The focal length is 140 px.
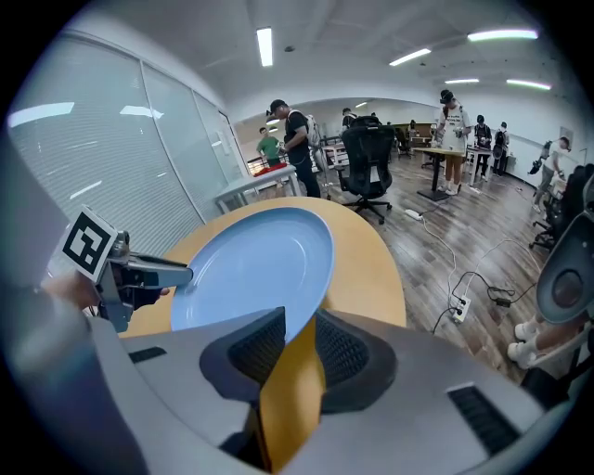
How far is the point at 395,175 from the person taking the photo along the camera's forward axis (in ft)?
9.041

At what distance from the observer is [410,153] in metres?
4.263

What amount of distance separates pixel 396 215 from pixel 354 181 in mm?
788

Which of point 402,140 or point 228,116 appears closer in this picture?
point 228,116

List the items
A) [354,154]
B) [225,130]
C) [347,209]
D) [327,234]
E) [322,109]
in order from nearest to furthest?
1. [327,234]
2. [347,209]
3. [354,154]
4. [225,130]
5. [322,109]

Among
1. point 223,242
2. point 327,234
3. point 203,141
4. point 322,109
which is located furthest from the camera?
point 322,109

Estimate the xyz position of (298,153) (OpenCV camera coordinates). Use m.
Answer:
(0.009, -1.102, 1.639)

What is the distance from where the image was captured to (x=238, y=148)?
3.216 m

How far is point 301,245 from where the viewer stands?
16.0 centimetres

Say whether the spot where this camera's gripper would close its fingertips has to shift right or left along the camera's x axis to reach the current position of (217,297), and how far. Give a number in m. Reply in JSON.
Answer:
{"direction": "left", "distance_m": 0.106}

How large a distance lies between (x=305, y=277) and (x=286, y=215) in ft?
0.301

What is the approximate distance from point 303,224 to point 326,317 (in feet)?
0.369

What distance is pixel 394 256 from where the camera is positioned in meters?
1.125

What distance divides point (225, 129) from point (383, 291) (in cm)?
389.3

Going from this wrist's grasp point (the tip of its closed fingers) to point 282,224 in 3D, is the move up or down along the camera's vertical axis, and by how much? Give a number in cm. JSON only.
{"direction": "up", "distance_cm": 7.2}

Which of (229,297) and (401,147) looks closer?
(229,297)

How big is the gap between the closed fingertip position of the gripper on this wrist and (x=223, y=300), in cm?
12.0

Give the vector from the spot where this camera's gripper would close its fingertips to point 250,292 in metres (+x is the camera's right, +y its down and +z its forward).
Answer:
(-0.055, 0.017, 0.064)

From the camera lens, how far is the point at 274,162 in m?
3.527

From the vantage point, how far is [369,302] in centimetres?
19.4

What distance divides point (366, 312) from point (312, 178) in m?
1.949

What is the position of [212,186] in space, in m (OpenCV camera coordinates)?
(-1.056, -0.657, 1.514)

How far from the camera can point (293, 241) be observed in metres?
0.168

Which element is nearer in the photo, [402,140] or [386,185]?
[386,185]

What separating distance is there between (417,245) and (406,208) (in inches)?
31.76

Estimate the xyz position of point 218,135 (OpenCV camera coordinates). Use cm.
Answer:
(-142.6, -186.5, 199.4)

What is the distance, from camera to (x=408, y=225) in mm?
1384
